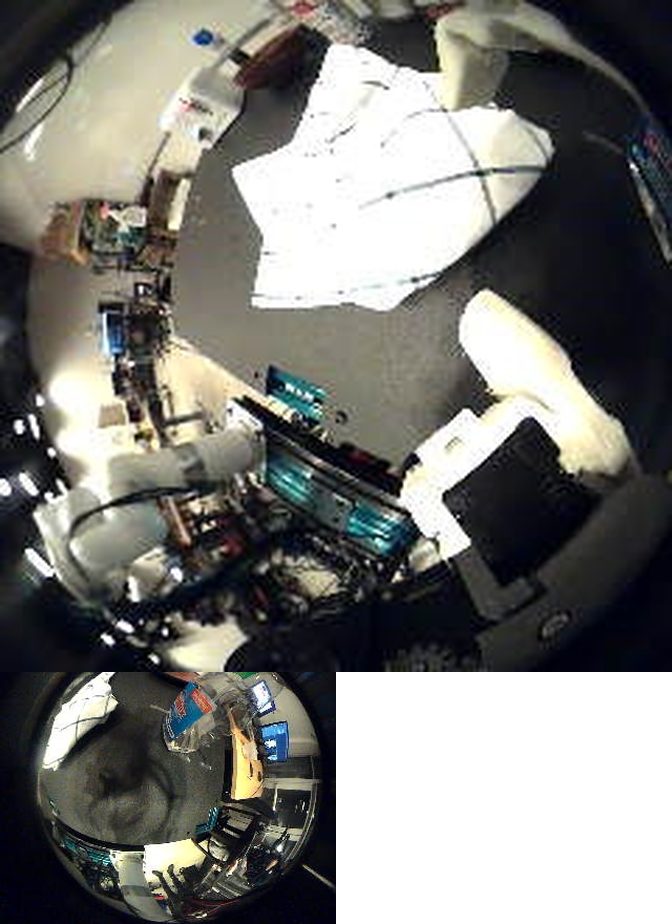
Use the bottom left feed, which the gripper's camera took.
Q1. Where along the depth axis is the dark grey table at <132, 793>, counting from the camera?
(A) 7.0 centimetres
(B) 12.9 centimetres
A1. (B)

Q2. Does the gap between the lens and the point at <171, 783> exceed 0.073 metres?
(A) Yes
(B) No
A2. (A)

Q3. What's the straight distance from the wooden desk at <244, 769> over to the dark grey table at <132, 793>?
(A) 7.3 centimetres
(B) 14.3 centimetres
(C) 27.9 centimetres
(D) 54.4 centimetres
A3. (D)

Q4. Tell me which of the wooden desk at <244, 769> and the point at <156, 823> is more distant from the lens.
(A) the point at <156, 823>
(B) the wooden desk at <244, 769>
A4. (B)

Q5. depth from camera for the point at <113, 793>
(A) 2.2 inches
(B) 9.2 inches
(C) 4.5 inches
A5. (C)

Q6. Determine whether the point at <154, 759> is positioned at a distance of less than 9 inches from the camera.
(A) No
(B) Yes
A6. (B)

